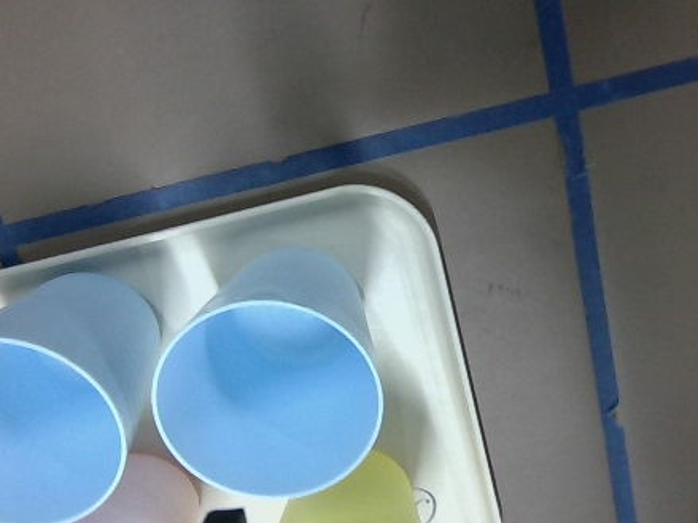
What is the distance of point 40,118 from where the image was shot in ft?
0.993

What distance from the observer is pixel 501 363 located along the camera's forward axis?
0.335 meters

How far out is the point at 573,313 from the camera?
325 mm

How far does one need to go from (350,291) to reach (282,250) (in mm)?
41

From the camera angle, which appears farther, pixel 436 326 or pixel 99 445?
pixel 436 326

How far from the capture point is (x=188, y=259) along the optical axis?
1.042ft

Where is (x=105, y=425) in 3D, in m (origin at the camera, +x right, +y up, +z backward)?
(-0.091, -0.062, -0.286)

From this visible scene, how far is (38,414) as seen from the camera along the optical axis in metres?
0.298

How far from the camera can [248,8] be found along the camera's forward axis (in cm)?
28.4

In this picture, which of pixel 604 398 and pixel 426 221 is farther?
pixel 604 398

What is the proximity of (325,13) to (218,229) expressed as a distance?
0.097m

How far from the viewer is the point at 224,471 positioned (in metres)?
0.257

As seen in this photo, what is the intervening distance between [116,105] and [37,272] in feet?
0.259

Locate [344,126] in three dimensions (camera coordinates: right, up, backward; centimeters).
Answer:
(-0.2, 5.5, -29.9)

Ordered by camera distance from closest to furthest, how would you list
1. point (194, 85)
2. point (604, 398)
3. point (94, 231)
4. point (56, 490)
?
point (56, 490) → point (194, 85) → point (94, 231) → point (604, 398)

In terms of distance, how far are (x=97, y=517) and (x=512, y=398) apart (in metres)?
0.184

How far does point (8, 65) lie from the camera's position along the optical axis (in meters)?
0.296

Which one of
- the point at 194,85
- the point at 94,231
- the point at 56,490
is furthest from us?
the point at 94,231

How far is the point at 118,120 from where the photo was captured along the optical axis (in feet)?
0.990

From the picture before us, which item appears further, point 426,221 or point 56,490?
point 426,221

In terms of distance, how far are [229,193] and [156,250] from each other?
0.039 m

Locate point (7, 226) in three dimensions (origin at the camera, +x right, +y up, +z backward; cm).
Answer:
(-14.2, 1.5, -31.9)

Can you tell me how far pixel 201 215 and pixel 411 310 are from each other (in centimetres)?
9.8
